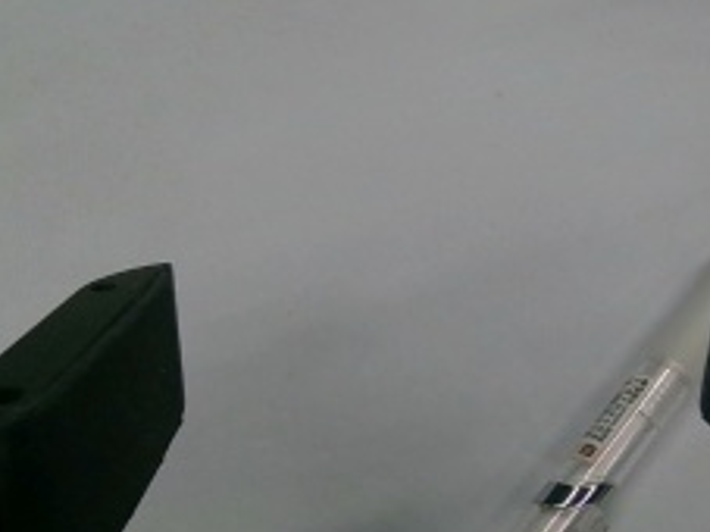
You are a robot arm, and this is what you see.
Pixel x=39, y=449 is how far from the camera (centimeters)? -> approximately 6.7 cm
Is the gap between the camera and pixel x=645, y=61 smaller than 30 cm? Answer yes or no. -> yes
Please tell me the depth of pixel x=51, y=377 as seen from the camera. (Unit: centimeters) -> approximately 7.1 cm
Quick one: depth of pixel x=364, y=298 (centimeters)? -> approximately 16.5 cm
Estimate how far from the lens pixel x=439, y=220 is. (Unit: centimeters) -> approximately 17.7 cm
